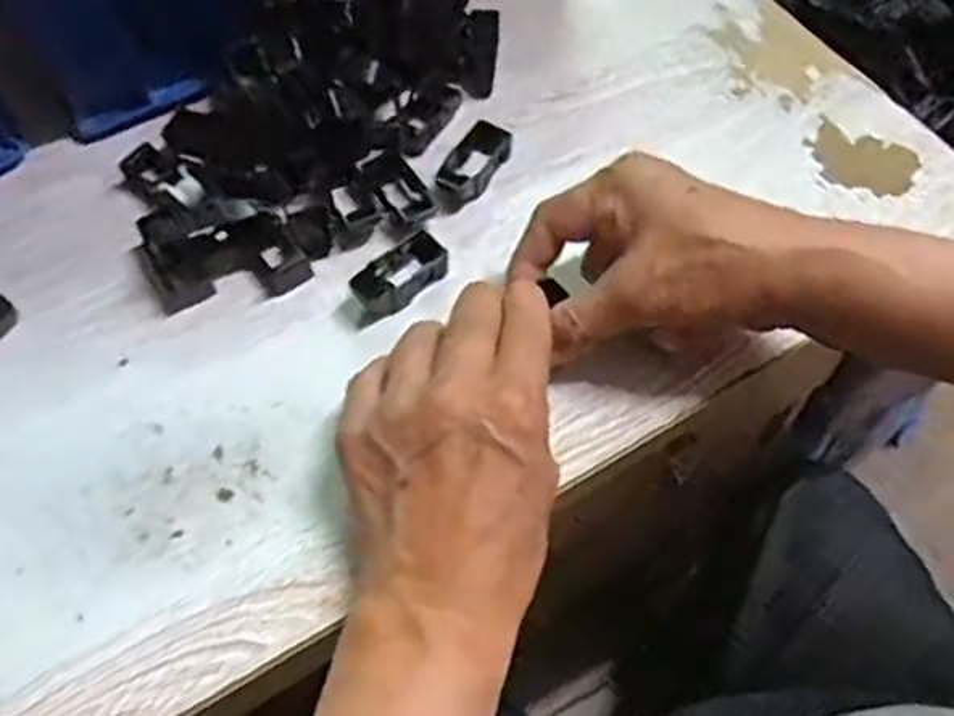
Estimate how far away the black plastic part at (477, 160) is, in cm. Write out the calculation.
Edge pixels: (500, 127), (445, 204)
Physical span: about 5.1 cm
Apparent span = sqrt((500 - 445)^2 + (204 - 127)^2) = 95 px
Focal length: about 900 px
Distance from the camera = focal length * physical span / apparent span = 900 * 5.1 / 95 = 48.3 cm
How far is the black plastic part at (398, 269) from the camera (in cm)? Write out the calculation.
Edge pixels: (359, 303), (444, 247)
Physical span: about 5.0 cm
Apparent span = sqrt((444 - 359)^2 + (303 - 247)^2) = 102 px
Distance from the camera = focal length * physical span / apparent span = 900 * 5.0 / 102 = 44.1 cm
